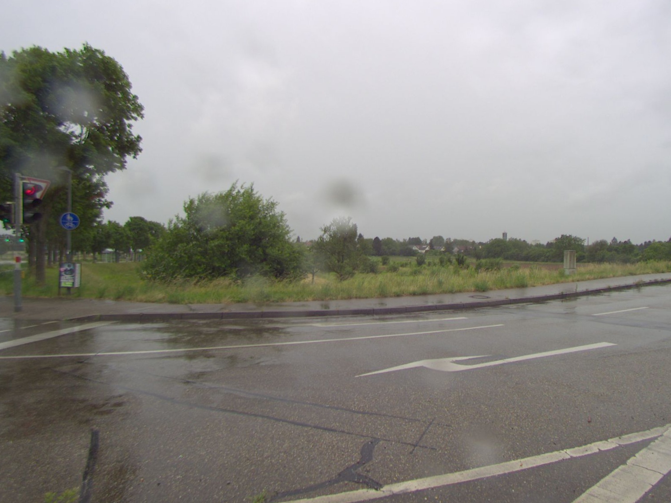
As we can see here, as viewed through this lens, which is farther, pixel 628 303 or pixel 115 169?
pixel 115 169

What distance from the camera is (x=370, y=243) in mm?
49413

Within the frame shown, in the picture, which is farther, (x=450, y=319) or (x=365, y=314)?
(x=365, y=314)

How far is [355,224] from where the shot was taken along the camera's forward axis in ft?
159

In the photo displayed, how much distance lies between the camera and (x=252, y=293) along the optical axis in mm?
14026

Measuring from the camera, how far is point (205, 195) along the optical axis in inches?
1000

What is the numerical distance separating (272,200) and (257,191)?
5.81ft

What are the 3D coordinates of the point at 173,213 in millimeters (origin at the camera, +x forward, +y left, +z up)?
(25554, 9146, 2080)

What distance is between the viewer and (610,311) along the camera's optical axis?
10883mm

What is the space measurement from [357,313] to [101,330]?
5966mm

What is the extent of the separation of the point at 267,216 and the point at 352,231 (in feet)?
85.2

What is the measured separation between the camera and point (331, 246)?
4751 cm

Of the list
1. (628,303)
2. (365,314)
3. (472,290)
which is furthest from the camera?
(472,290)

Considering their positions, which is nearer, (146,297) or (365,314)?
(365,314)

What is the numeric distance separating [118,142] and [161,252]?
19.4ft

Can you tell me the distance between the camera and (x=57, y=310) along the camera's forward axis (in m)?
12.4

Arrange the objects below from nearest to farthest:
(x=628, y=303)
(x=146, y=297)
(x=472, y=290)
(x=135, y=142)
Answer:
1. (x=628, y=303)
2. (x=146, y=297)
3. (x=472, y=290)
4. (x=135, y=142)

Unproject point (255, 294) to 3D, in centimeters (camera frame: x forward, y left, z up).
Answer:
(1409, 251, -131)

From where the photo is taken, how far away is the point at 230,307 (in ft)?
39.8

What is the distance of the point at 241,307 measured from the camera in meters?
12.3

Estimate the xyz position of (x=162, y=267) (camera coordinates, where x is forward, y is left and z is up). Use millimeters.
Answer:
(22200, 8470, -745)

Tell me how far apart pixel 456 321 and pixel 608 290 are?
1061 centimetres

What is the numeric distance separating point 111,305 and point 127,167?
1052 cm
